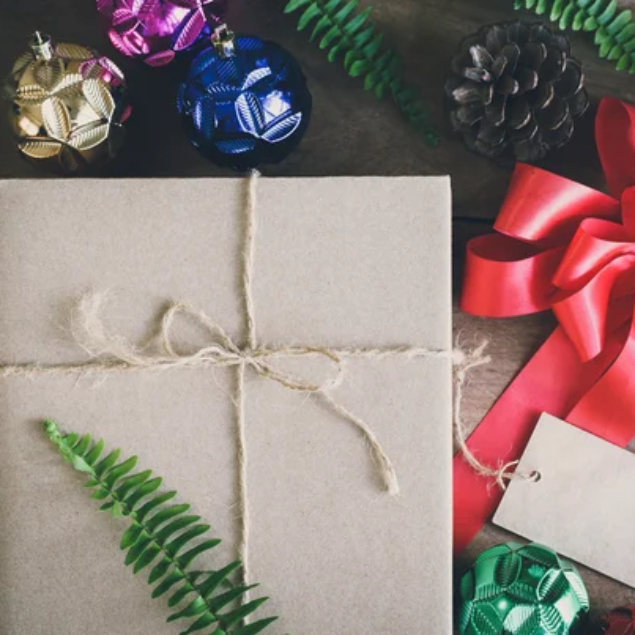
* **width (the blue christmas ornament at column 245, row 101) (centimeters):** 6.3
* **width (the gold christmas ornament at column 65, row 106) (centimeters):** 6.3
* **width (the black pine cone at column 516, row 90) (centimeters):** 6.4
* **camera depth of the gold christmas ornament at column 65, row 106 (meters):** 0.523
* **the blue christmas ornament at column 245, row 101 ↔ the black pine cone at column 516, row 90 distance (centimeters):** 12.0
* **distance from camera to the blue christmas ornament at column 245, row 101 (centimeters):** 52.4
